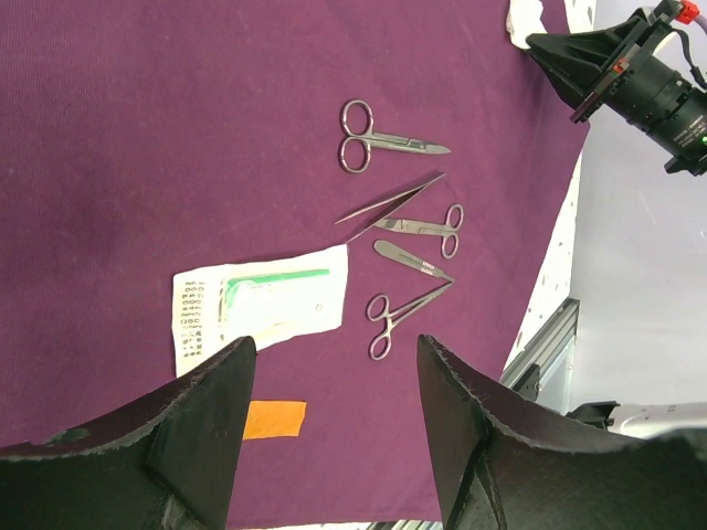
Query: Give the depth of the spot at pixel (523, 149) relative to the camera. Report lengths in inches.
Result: 19.5 inches
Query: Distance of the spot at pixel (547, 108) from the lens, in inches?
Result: 20.6 inches
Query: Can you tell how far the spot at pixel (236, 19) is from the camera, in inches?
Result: 8.4 inches
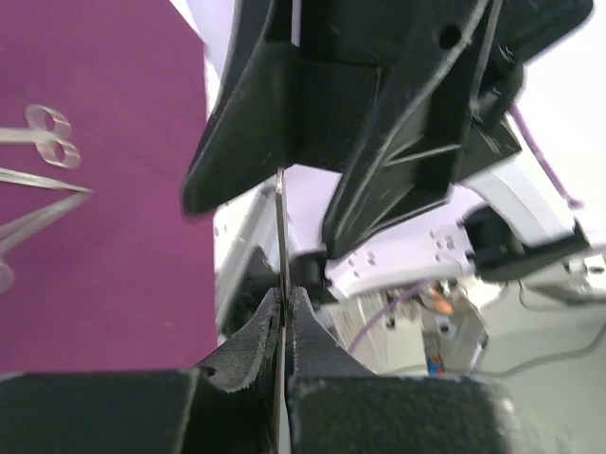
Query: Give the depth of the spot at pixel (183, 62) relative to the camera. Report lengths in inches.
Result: 21.9 inches
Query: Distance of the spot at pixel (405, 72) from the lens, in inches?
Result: 4.6 inches
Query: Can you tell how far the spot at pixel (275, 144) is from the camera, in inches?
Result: 6.2 inches
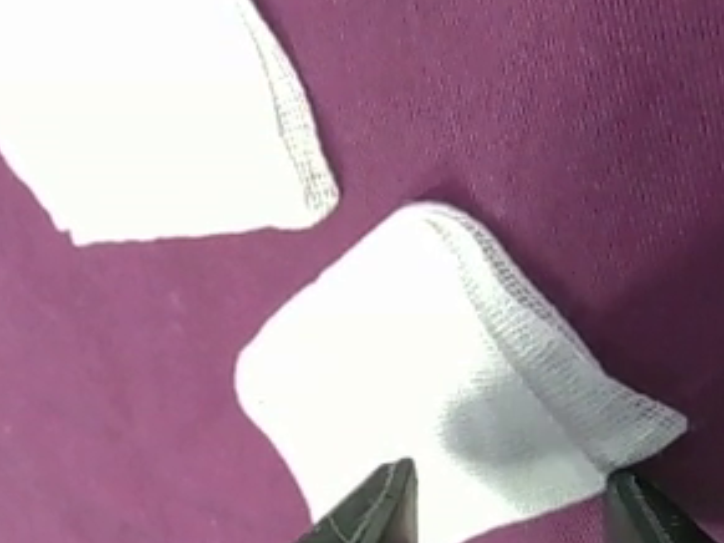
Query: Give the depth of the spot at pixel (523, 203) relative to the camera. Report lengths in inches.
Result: 4.9 inches
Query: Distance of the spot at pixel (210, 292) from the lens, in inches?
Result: 6.8 inches
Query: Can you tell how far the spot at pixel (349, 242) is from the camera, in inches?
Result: 5.8 inches
